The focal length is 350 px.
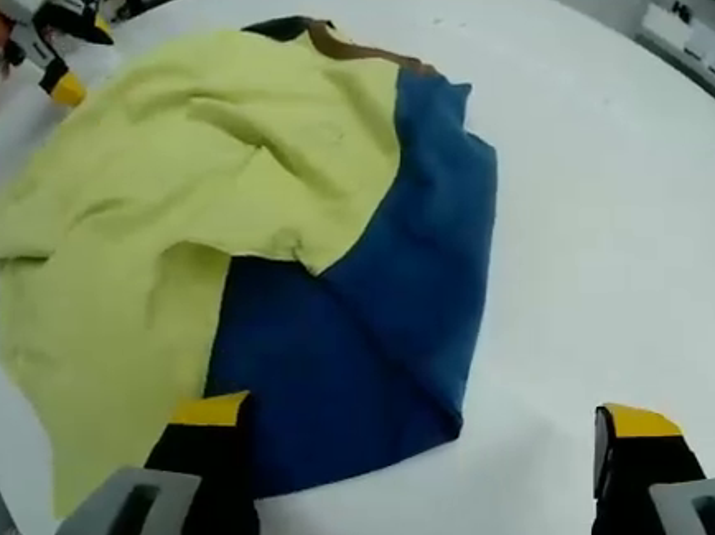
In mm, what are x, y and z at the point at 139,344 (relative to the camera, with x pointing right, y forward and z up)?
(-100, 133, -35)

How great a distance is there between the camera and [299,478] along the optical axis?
111 millimetres

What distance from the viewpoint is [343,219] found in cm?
16.6

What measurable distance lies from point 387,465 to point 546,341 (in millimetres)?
89

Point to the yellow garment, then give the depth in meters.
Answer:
(154, 190), 0.181 meters

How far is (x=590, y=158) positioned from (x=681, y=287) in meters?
0.122

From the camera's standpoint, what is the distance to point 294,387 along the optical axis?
5.07 inches

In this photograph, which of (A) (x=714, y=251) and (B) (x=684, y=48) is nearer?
(A) (x=714, y=251)

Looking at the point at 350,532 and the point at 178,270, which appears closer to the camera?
the point at 350,532

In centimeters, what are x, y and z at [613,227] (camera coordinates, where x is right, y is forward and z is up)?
(16.2, 17.8, 2.4)

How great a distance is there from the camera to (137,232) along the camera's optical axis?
16.4 centimetres

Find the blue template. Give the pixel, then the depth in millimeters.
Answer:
(368, 311), 143 millimeters

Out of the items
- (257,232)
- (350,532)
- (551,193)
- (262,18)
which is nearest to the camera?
(350,532)

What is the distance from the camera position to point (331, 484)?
111mm

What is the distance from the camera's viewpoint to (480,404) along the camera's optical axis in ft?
0.416

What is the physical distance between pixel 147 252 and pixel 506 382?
18.2 cm

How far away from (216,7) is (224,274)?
472 millimetres

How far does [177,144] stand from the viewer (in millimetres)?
204

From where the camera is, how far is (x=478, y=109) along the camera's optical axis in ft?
0.775
